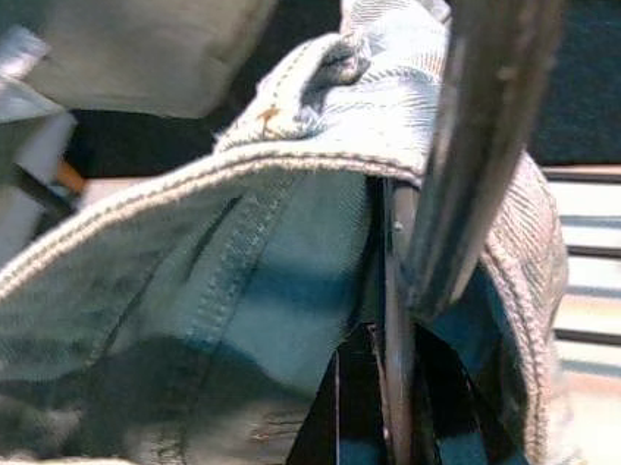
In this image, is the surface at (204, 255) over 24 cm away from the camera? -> Nope.
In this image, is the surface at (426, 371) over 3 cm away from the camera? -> Yep.
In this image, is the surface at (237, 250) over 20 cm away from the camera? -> Nope.
